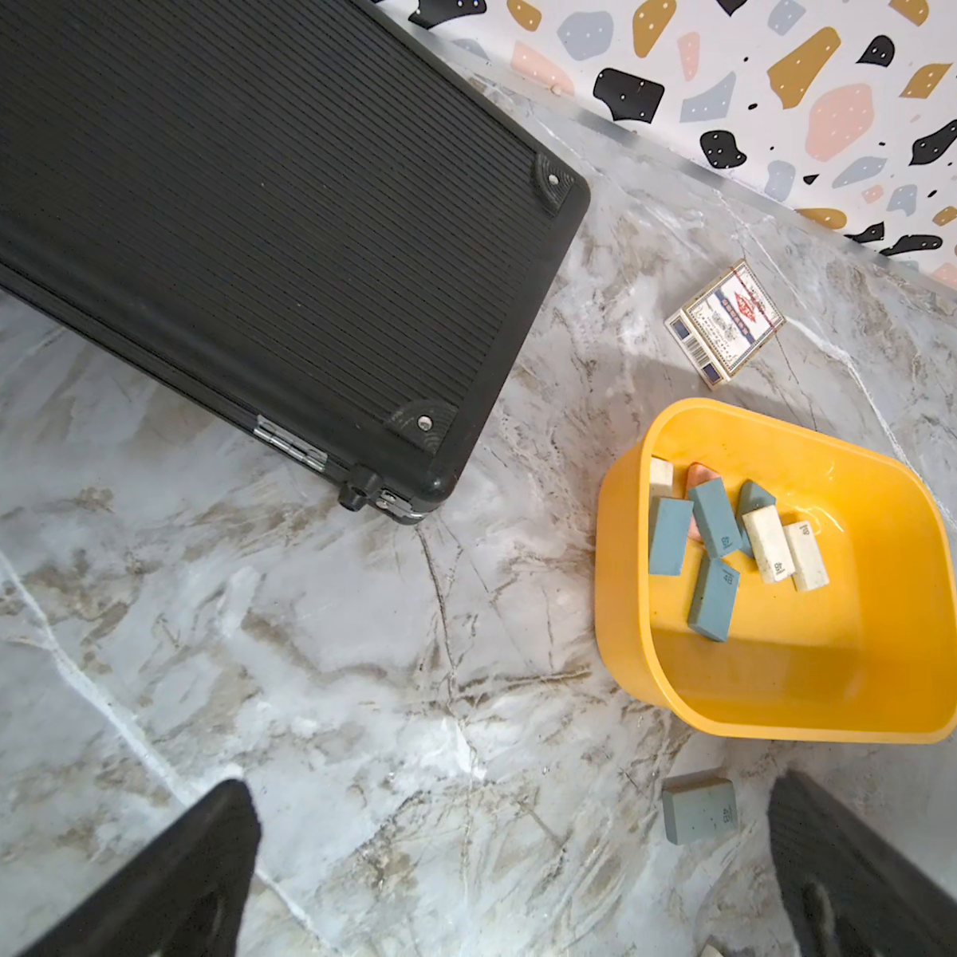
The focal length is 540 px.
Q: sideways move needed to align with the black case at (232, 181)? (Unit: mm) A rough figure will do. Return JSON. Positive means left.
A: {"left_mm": 118}
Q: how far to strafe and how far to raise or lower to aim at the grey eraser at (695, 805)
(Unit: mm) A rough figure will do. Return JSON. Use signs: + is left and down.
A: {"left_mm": -100, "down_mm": 190}
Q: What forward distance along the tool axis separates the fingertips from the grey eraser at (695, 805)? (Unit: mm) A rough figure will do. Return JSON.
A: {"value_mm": 132}
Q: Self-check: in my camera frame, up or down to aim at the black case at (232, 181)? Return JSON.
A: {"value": "up"}
